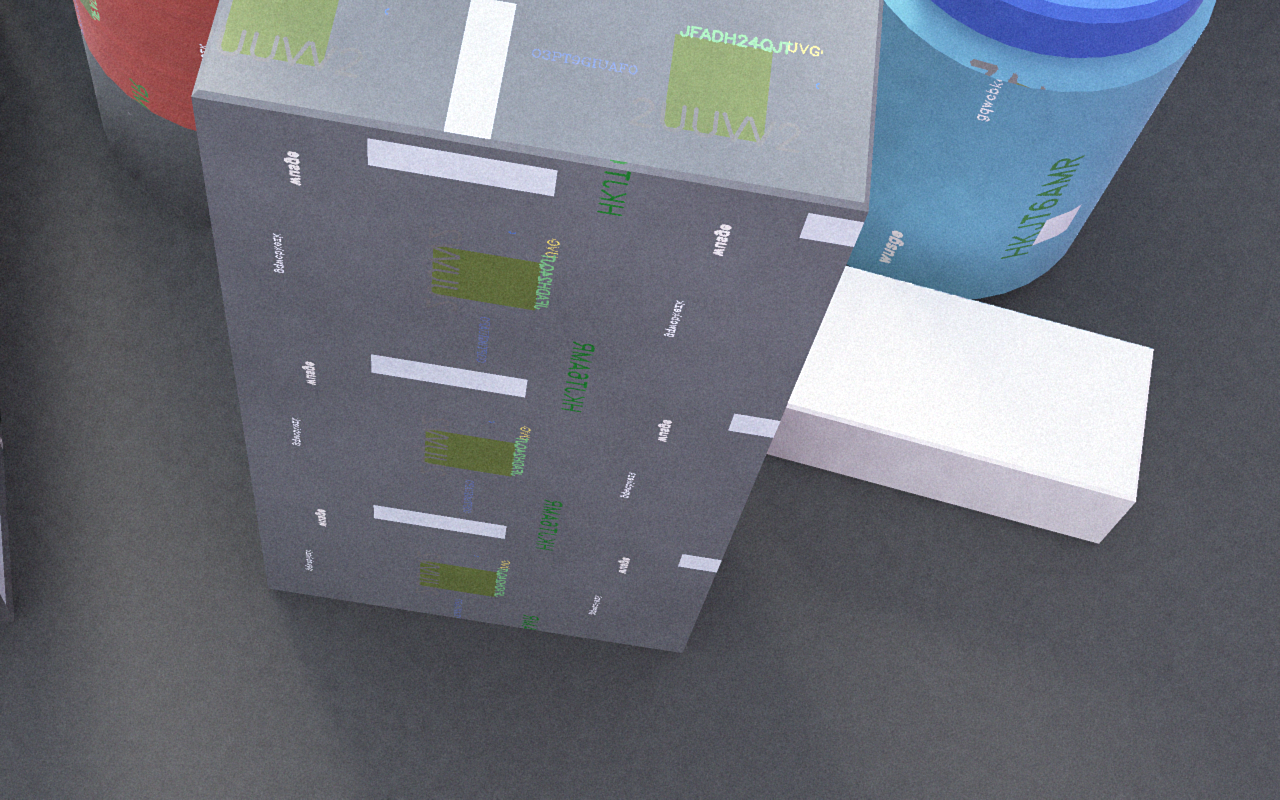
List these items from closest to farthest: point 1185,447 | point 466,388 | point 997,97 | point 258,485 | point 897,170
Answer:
point 466,388 < point 258,485 < point 997,97 < point 897,170 < point 1185,447

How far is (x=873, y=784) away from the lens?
1.301 ft

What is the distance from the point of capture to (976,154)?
15.63 inches

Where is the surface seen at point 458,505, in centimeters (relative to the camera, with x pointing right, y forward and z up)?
(-3.5, 34.9, -2.0)

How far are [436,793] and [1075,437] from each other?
0.162 metres

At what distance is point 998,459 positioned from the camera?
0.408 meters

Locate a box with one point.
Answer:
[526, 286]

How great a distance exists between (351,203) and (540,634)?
164 millimetres

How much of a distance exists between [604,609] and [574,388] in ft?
0.317

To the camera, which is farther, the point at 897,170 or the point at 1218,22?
the point at 1218,22

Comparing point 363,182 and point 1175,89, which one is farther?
point 1175,89

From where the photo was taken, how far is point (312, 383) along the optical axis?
311 millimetres

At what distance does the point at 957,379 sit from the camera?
0.416m

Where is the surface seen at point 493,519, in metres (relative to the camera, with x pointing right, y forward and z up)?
(-0.028, 0.352, -0.023)

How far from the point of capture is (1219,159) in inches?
19.20

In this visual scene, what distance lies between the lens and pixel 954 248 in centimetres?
42.9

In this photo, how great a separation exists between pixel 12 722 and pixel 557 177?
20.2cm

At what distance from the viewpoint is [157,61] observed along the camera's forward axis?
0.387m
